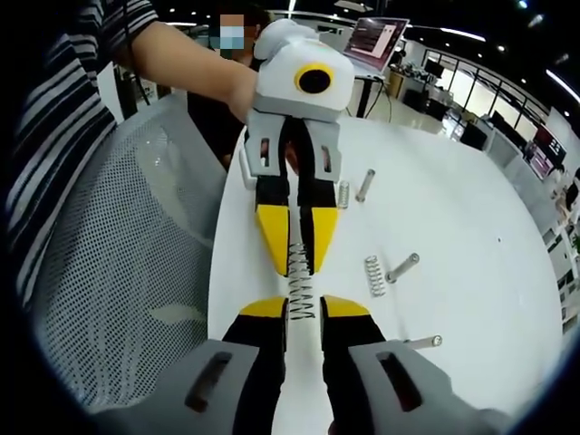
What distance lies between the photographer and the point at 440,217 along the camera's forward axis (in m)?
0.29

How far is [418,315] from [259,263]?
0.689 ft

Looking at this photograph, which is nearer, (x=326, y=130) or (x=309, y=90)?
(x=309, y=90)

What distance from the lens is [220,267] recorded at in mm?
209

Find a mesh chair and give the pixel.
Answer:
(137, 271)

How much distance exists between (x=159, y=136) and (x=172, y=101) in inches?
2.35

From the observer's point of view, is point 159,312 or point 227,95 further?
point 227,95

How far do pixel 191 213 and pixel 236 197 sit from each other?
7.5cm

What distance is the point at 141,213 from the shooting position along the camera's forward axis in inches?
6.12

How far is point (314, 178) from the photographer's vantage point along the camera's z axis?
141mm

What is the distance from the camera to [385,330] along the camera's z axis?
0.562 ft

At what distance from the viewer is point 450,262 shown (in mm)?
231

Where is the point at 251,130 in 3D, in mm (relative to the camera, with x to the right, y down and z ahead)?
(-36, -66, 135)

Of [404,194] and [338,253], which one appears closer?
[338,253]

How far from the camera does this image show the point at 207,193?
273 millimetres

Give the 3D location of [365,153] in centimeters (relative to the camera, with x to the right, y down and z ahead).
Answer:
(15.4, -14.0, 40.0)

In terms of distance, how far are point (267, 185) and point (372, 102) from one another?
3868 mm

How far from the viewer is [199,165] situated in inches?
10.29
